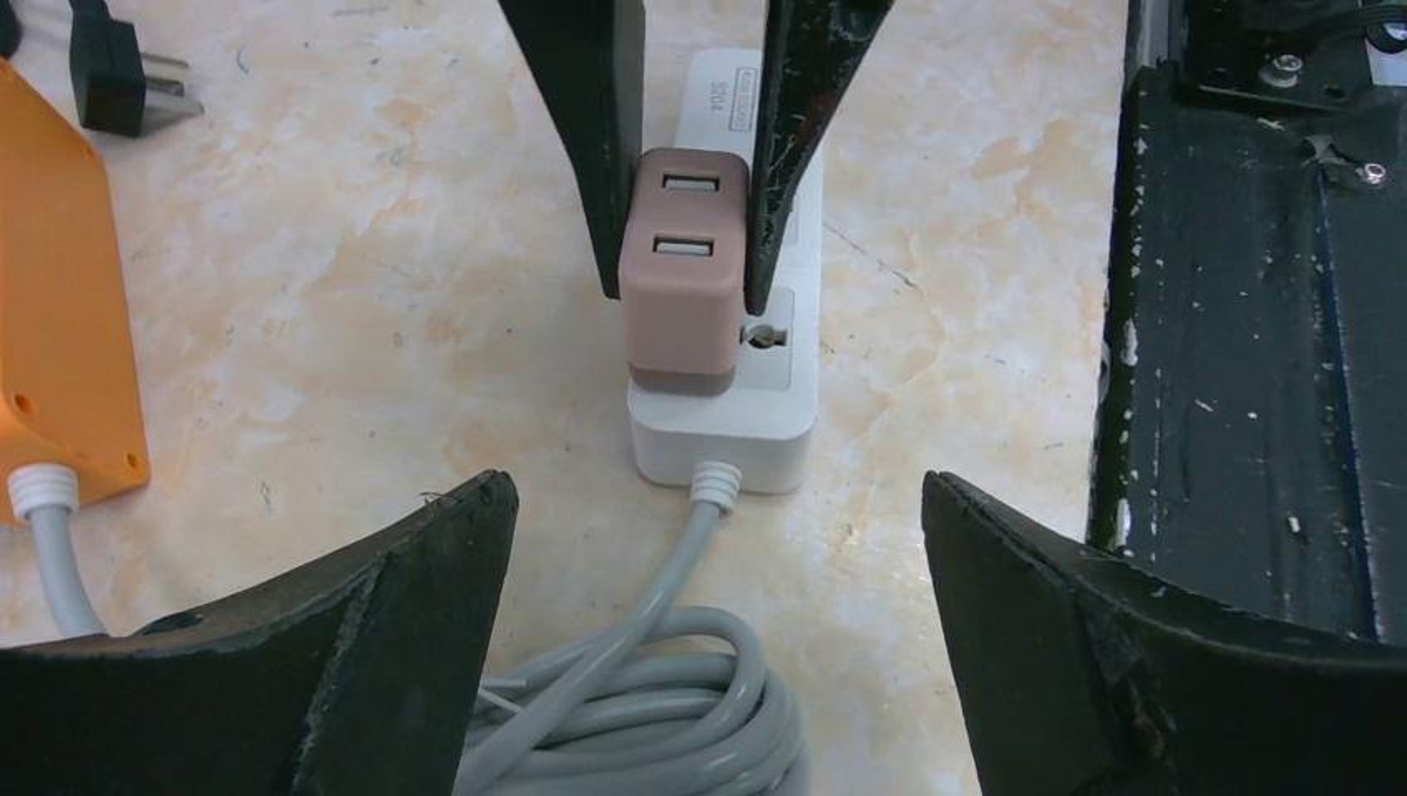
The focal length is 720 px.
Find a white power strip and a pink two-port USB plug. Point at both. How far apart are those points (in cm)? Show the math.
White power strip: pixel (729, 423), depth ≈ 17.8 cm
Pink two-port USB plug: pixel (681, 272), depth ≈ 14.4 cm
Difference in the image plane ≈ 3.3 cm
Depth difference = 17.8 - 14.4 = 3.4 cm
Total distance = √(difference in the image plane² + depth difference²) = √(3.3² + 3.4²) = 4.7 cm
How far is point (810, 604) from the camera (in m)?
0.193
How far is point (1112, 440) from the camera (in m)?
0.214
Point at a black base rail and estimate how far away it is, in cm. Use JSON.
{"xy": [1261, 332], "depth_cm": 23.0}
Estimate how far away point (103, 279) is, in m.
0.236
